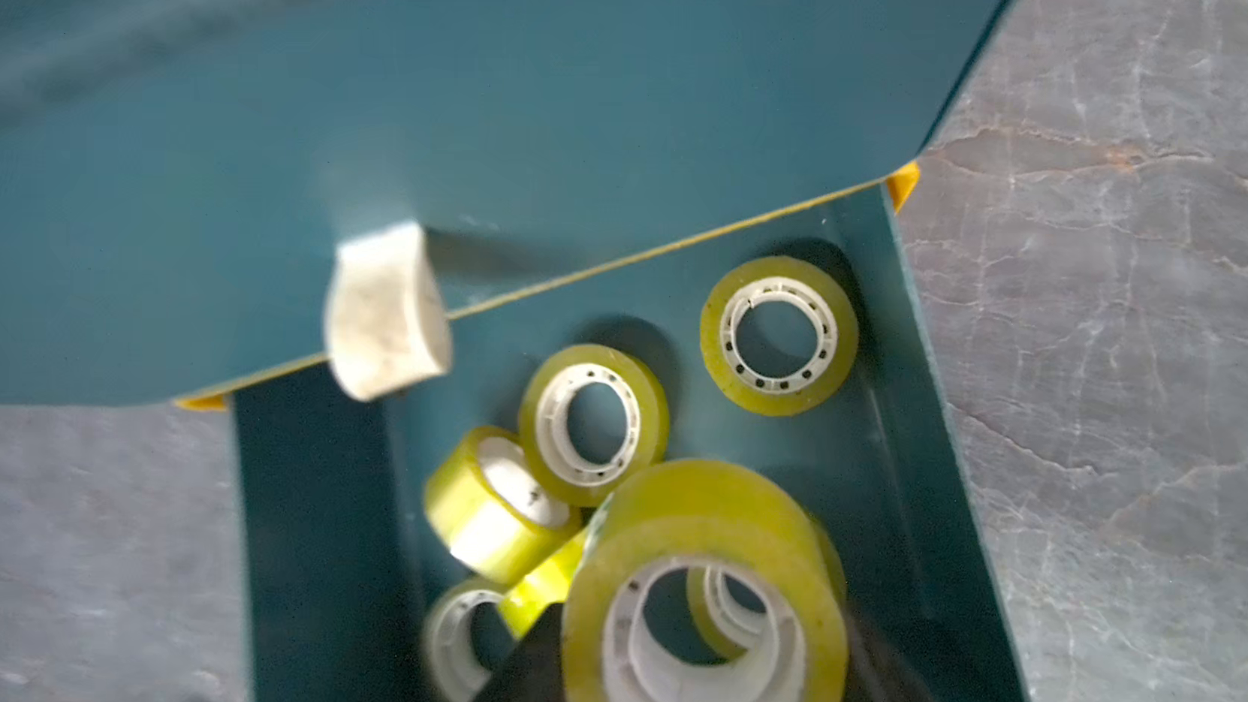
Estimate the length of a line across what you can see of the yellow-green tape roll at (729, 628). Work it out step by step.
Real span ≈ 4.2 cm
Opposite edges: (562, 628), (844, 628)
Span in pixels = 844 - 562 = 282 px
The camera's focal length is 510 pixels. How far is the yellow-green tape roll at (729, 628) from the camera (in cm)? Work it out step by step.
Distance from the camera = focal length * real span / span in pixels = 510 * 4.2 / 282 = 7.6 cm
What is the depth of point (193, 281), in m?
0.07
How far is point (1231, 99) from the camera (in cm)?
17.0
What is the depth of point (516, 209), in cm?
7.8
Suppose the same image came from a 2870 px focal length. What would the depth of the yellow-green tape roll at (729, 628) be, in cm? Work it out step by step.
Distance from the camera = focal length * real span / span in pixels = 2870 * 4.2 / 282 = 42.7 cm
